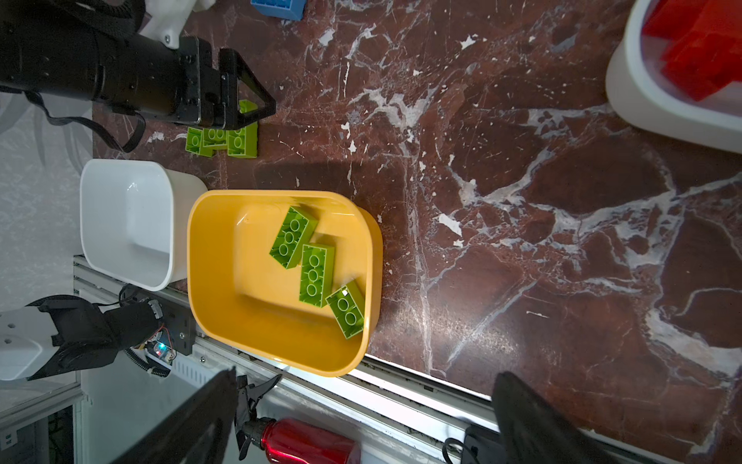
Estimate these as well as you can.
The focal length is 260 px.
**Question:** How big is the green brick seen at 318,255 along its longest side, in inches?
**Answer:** 2.6

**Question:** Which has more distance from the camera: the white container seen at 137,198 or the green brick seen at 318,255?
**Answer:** white container

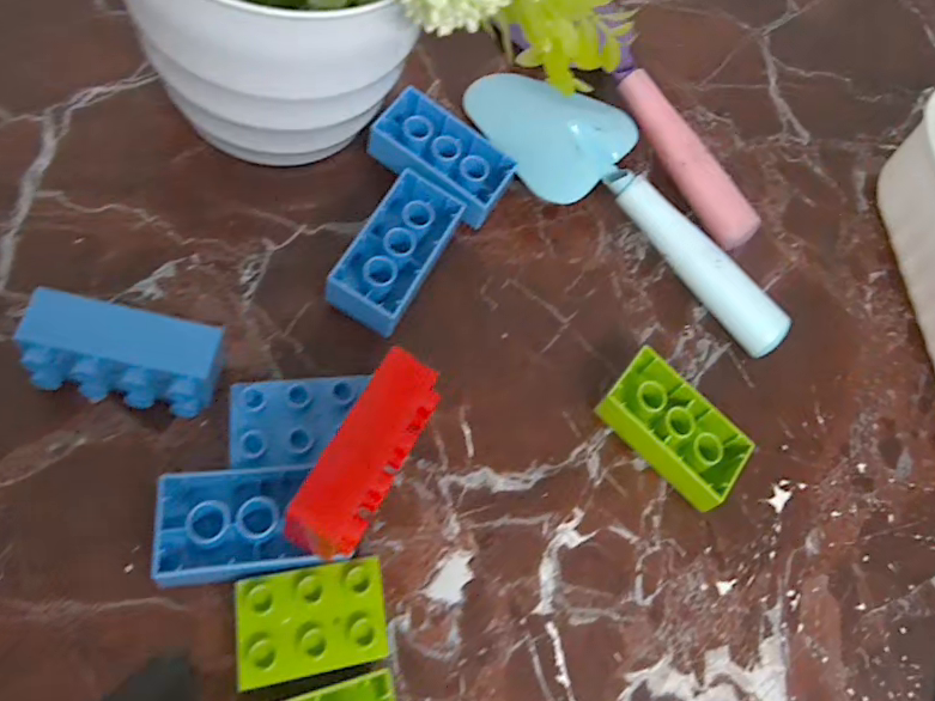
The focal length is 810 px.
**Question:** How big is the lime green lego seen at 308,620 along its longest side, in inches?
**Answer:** 1.9

